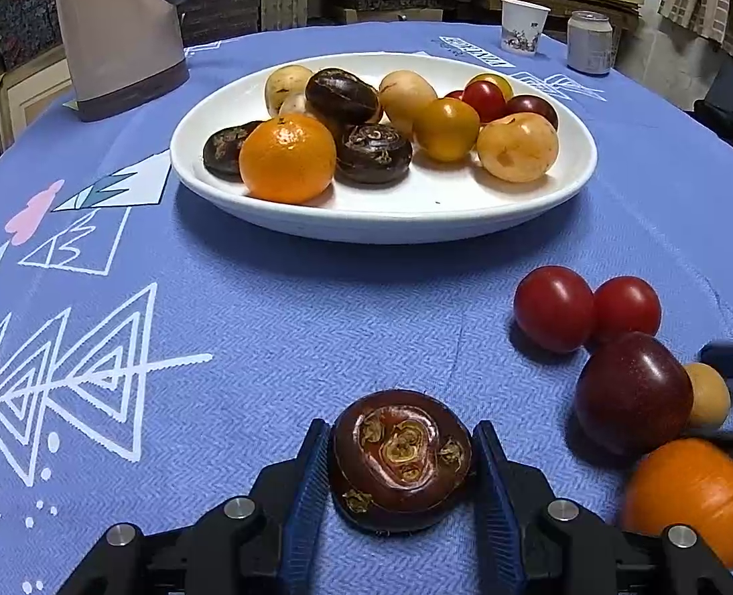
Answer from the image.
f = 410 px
(1) what depth is the blurred orange near <693, 498> at
Report lengths in inches. Reply in plain English.
Solution: The camera is 2.7 in from the blurred orange near <693, 498>.
(2) Find the distance between pixel <258, 220> and the camera. Report lengths in inches. Reply in plain English.
Solution: Approximately 6.5 in.
(3) How far apart are the dark red plum near <633, 394> and pixel <603, 580> in real space, point to point, in inches? Reply in plain English.
Solution: roughly 2.6 in
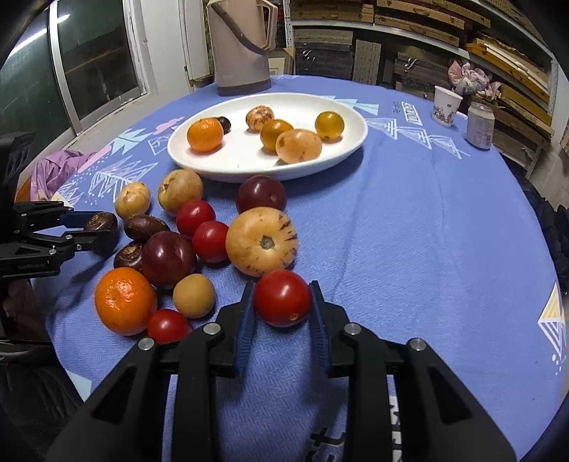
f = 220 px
(4) what depth is the cherry tomato near <283, 297> at
Report lengths in inches. Reply in plain English.
Solution: The camera is 4.0 in from the cherry tomato near <283, 297>.
(5) Find the distance between pixel <366, 290> and the camera. Report lengths in inches. Reply in plain English.
Solution: Approximately 5.3 in.
(6) How far apart are the cherry tomato near <283, 297> and pixel <306, 57> in real space, point to point, in inches? Reply in plain English.
Solution: roughly 61.7 in
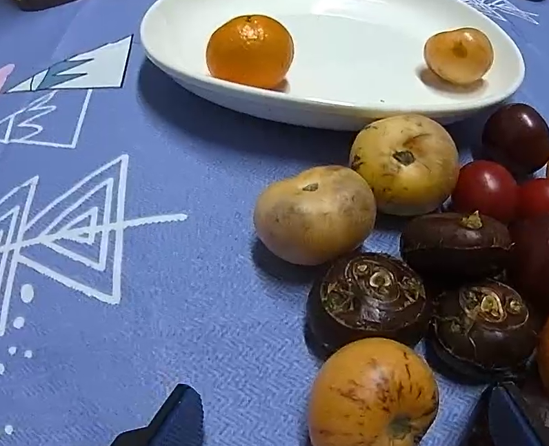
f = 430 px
(7) what depth is pixel <482, 223> at
Report lengths in inches. Reply in plain English.
Solution: The camera is 5.2 in from pixel <482, 223>.
(8) Find the distance between pixel <186, 207> and the camera. Report lengths in inches. Reply in plain English.
Solution: Approximately 7.3 in.
(9) How far apart are the white dish near <345, 14> and the speckled orange fruit near <373, 408> in real space, point to point, in inches? Reply in plain English.
Solution: roughly 12.6 in
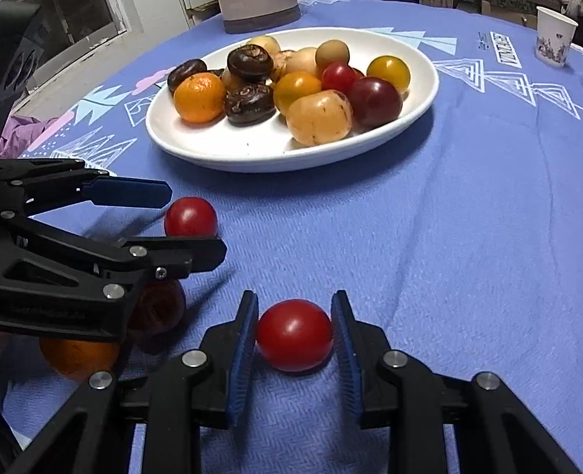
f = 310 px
(10) what depth is the white plate near <277, 156> at
Report lengths in inches. Reply in plain English.
Solution: The camera is 6.4 in from the white plate near <277, 156>.
(11) Find the distance between pixel <310, 187> and the camera. Report lengths in inches. Reply in plain English.
Solution: Approximately 7.7 in.
(12) How far apart are the red tomato near <190, 218> and the white plate near <277, 156> in real space, point to point, in inches? Reply in plain English.
Solution: roughly 2.3 in
